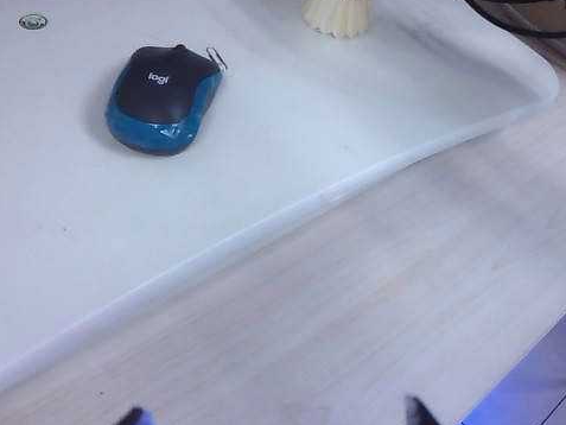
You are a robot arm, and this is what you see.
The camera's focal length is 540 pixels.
**Question:** If a laser dot intended for the badminton ball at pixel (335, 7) fell on the mouse, would the dot be off to the right or left of where it should be?
**Answer:** Left.

**Question:** If motion from the badminton ball's position to the mouse's position continued one more equal step, would it end up to the right or left of the mouse?
**Answer:** Left.

**Question:** If the robot collected items in top-down order as shown in the photo, which of the badminton ball or the mouse would be collected earlier?
**Answer:** The badminton ball.

**Question:** A graduated filter darkens the photo progressively toward its top edge. Which of the badminton ball or the mouse gets darkened more?
**Answer:** The badminton ball.

